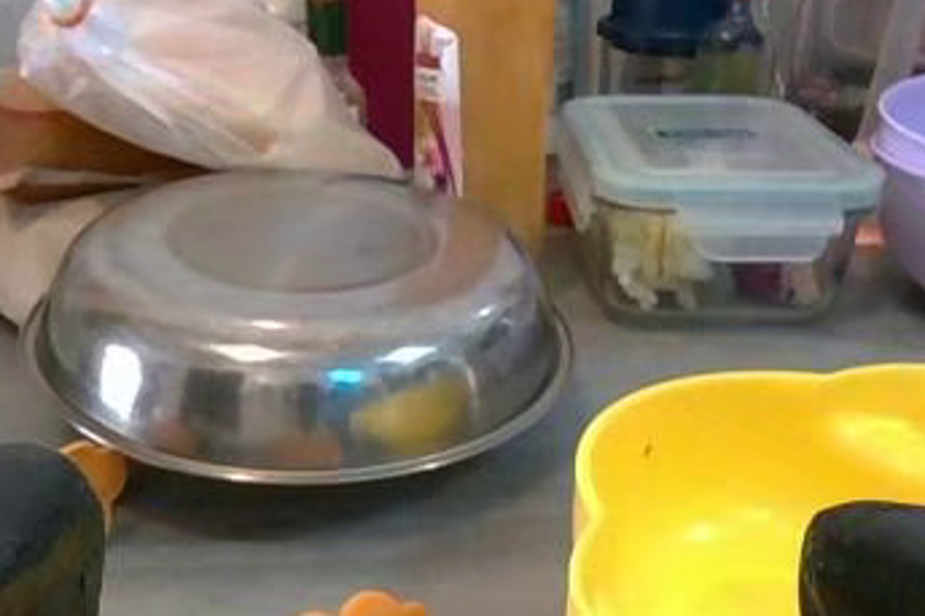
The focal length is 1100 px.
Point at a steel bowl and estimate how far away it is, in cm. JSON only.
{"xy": [248, 326], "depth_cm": 30.3}
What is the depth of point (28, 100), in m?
0.412
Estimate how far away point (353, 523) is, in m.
0.315
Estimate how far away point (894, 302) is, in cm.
45.4
